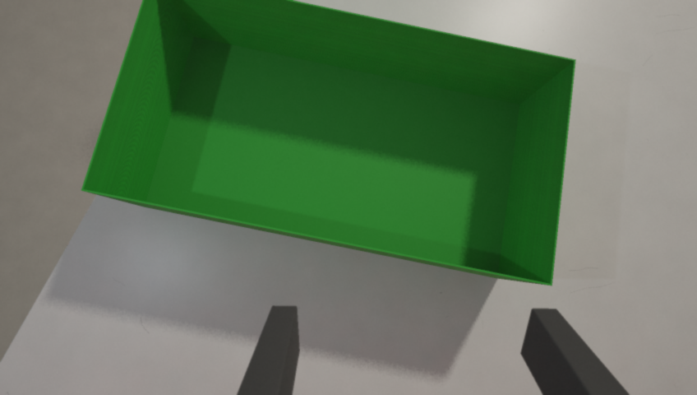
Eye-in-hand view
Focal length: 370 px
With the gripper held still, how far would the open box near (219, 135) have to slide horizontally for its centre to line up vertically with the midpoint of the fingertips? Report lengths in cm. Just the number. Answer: 13.8
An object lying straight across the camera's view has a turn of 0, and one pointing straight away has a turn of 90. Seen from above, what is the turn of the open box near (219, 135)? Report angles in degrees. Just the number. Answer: 11
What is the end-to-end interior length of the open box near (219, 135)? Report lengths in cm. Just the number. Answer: 39.6
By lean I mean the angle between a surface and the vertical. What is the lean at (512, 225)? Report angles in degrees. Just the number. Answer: 0
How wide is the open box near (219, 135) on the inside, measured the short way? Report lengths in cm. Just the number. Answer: 20.6
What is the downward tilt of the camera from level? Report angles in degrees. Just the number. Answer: 81
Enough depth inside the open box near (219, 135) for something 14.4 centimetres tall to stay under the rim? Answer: no
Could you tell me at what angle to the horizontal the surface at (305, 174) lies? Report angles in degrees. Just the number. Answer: 0
